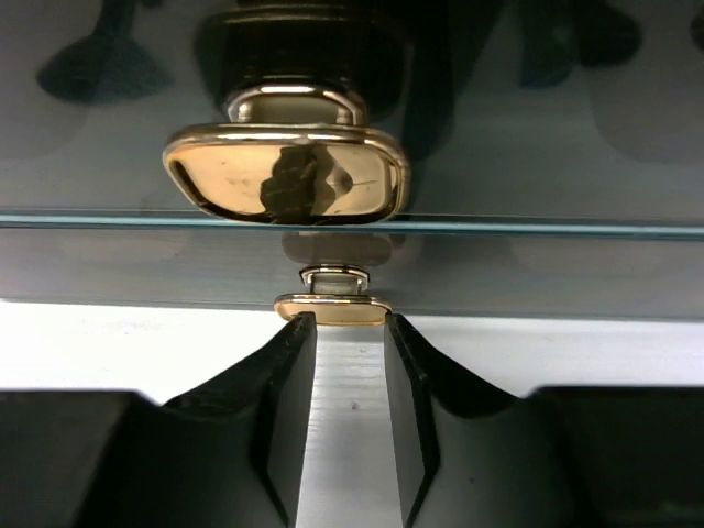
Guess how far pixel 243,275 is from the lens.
~15.2 centimeters
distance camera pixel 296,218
~8.5 centimeters
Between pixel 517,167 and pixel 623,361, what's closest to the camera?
pixel 517,167
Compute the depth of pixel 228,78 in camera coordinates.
~6.7 centimeters
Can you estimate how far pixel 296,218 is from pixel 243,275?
~7.4 centimeters
